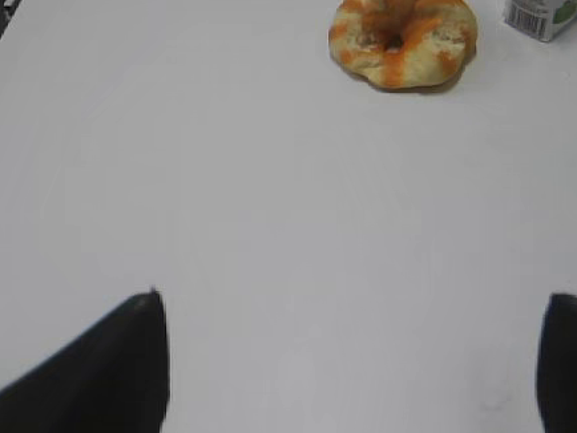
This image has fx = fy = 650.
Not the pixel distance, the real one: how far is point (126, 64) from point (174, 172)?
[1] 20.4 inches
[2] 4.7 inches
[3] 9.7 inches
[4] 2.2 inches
2
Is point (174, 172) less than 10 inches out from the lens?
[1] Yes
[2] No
2
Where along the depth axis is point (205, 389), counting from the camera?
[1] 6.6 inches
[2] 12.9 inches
2
